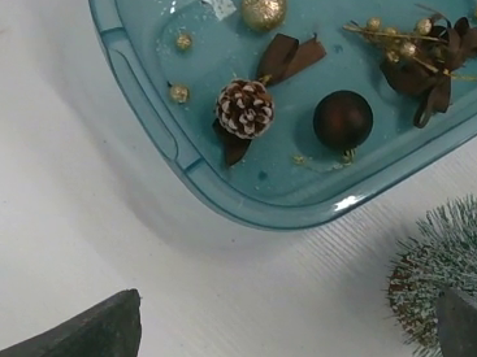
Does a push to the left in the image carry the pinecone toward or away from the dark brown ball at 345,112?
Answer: away from
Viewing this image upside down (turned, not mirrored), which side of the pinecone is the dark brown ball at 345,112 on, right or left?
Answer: left
